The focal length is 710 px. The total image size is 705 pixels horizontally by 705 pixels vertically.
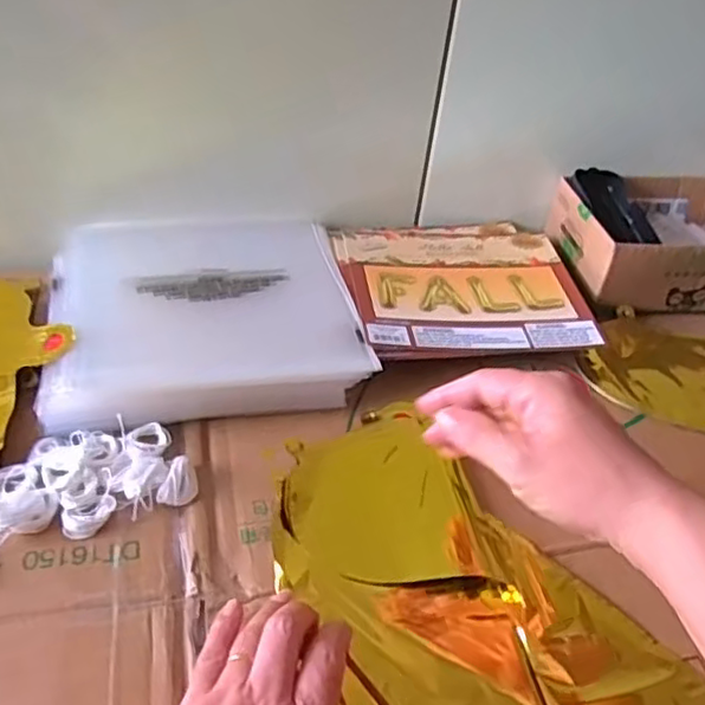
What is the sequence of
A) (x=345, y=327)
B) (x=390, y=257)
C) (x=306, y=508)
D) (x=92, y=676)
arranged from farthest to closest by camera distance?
1. (x=390, y=257)
2. (x=345, y=327)
3. (x=306, y=508)
4. (x=92, y=676)

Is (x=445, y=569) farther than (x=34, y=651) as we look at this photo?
Yes

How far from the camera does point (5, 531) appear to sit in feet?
1.36

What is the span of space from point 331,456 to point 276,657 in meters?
0.16

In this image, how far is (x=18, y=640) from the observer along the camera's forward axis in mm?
373

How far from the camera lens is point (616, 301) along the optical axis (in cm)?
62.9

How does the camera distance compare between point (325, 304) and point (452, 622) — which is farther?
point (325, 304)

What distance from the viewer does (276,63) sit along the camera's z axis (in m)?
0.74

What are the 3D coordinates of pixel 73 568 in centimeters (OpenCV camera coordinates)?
(-16.0, 12.4, 41.0)

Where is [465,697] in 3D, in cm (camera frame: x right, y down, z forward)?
(5.9, 17.9, 37.1)

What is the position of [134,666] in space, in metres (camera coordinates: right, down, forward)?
(-0.113, 0.162, 0.369)

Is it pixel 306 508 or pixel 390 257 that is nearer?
pixel 306 508

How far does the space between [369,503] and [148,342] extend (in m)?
0.20

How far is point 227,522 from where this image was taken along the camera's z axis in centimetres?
44.2

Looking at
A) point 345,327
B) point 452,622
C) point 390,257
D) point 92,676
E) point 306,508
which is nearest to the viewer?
point 92,676

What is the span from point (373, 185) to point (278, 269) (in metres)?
0.20

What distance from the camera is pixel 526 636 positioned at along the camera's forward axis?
0.40 m

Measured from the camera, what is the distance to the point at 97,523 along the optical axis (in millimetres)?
428

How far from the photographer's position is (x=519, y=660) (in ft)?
1.28

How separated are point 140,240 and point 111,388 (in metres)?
0.19

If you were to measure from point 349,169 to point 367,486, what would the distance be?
0.41 m

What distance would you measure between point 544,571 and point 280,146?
20.68 inches

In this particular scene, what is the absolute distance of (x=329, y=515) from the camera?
0.45 metres
